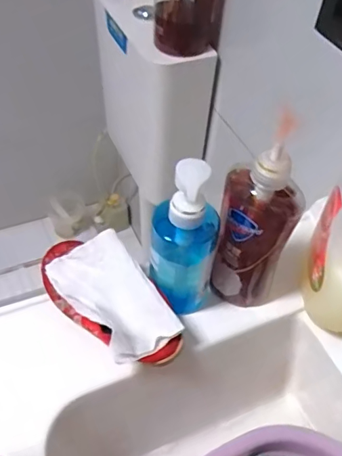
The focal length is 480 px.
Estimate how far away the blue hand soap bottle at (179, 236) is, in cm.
48.8
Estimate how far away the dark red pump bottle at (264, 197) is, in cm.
48.1
